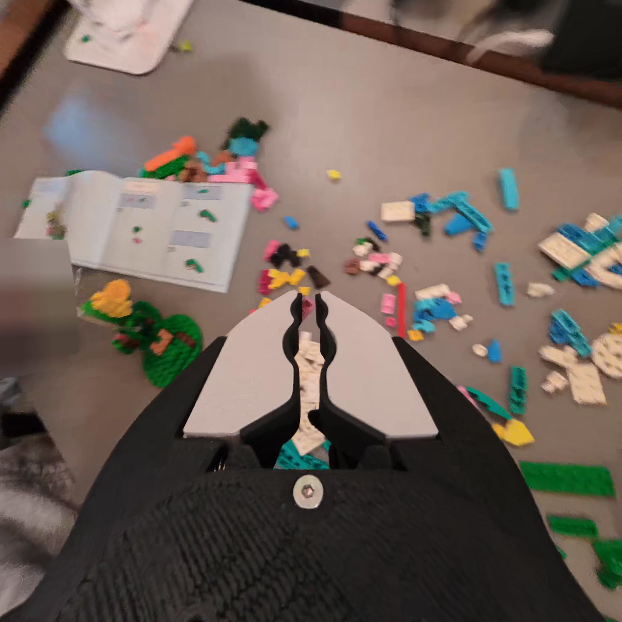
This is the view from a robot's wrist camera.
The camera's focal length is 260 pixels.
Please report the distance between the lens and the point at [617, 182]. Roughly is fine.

approximately 20 centimetres

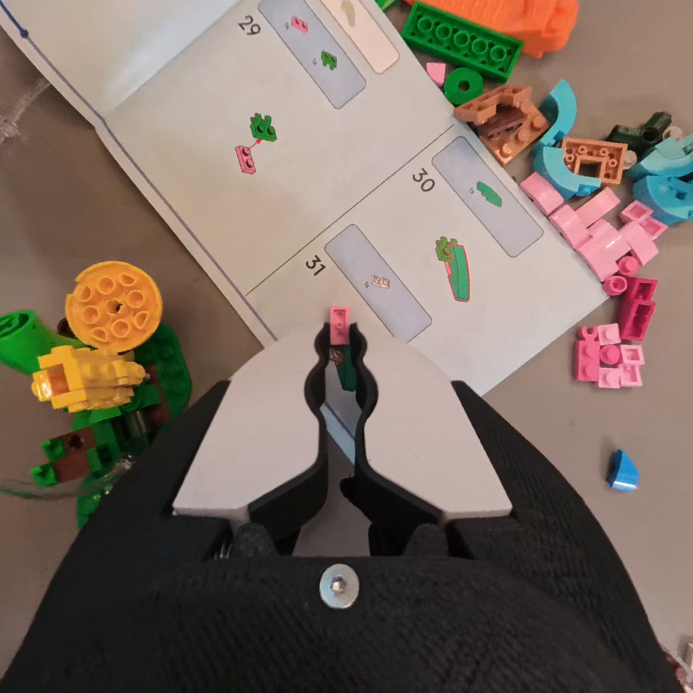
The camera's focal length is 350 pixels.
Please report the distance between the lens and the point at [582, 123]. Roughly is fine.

approximately 14 centimetres

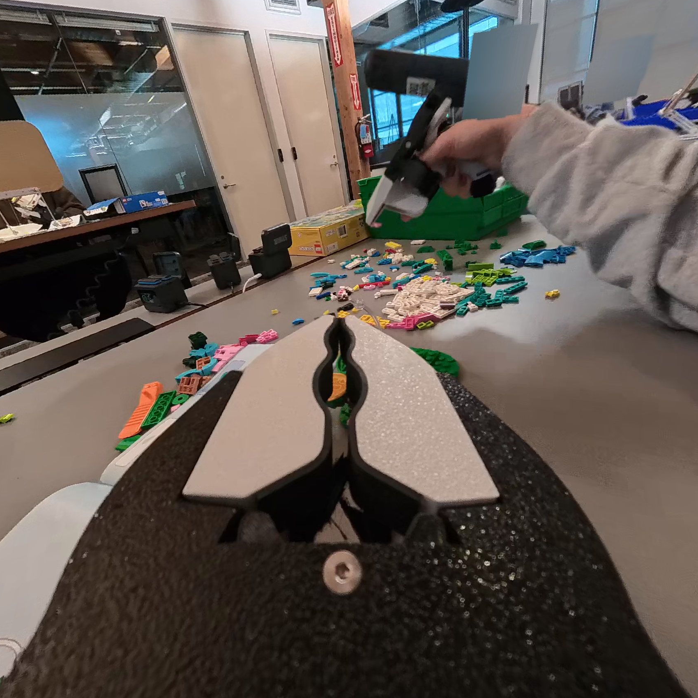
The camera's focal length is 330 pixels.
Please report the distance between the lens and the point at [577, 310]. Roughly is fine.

approximately 33 centimetres

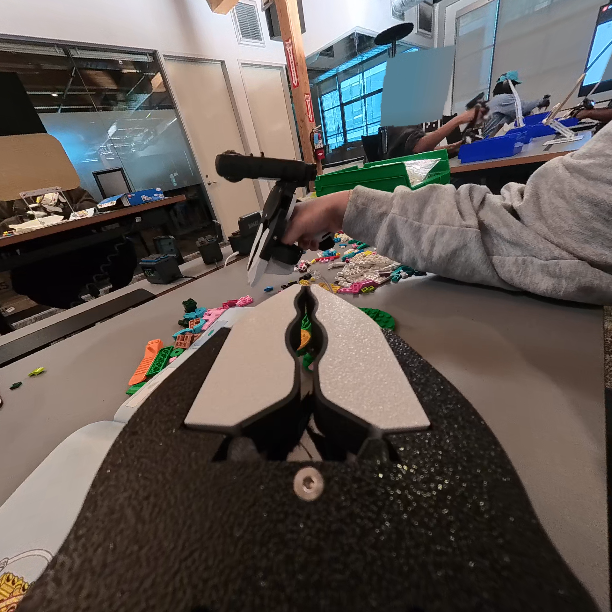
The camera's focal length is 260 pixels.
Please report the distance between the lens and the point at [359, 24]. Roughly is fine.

approximately 375 centimetres

